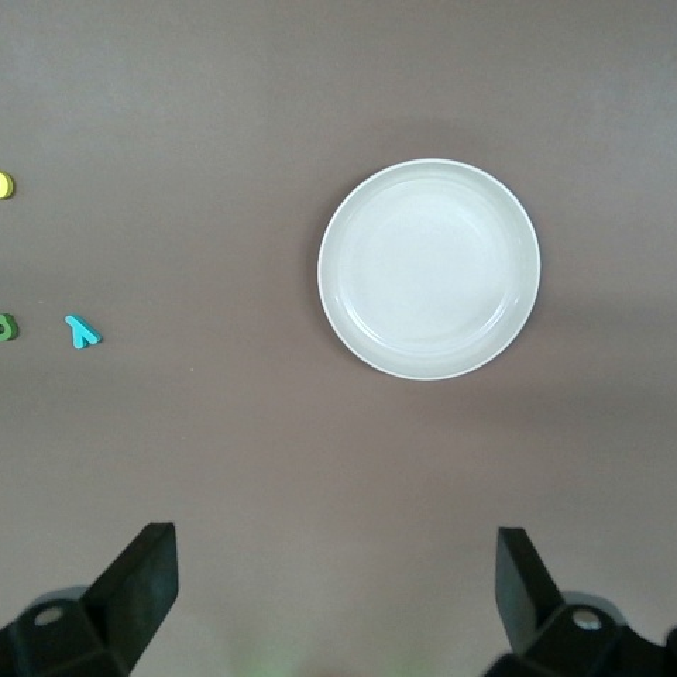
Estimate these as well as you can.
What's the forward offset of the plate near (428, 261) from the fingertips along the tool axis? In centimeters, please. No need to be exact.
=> 35
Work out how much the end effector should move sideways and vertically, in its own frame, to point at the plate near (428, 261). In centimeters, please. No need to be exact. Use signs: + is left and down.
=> -6, -9
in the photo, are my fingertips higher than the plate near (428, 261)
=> no
